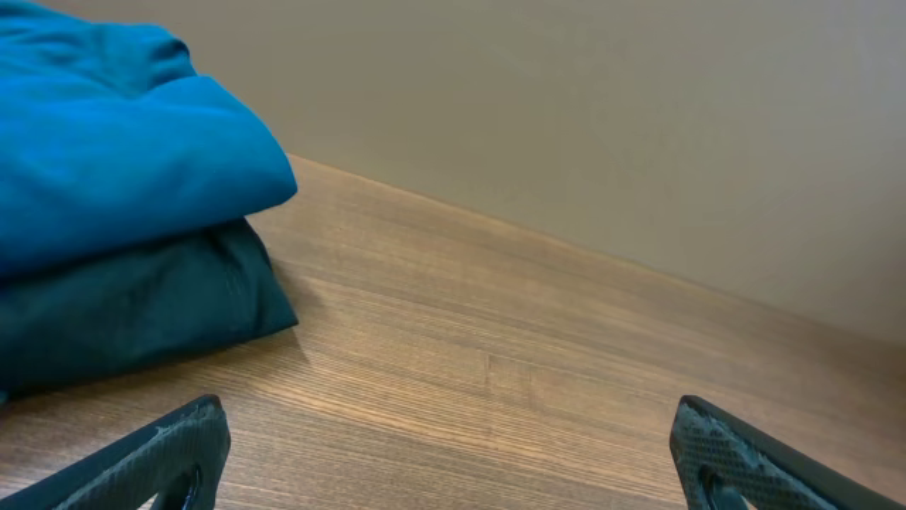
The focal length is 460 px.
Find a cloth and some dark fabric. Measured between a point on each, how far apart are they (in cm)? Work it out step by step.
Cloth: pixel (143, 160), depth ≈ 24.9 cm
Dark fabric: pixel (174, 298), depth ≈ 25.1 cm
Offset across the image ≈ 7.7 cm
Depth offset = 25.1 - 24.9 = 0.2 cm
Total distance = √(offset across the image² + depth offset²) = √(7.7² + 0.2²) = 7.7 cm
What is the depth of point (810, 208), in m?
0.602
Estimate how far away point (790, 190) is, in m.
0.590
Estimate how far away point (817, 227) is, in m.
0.617
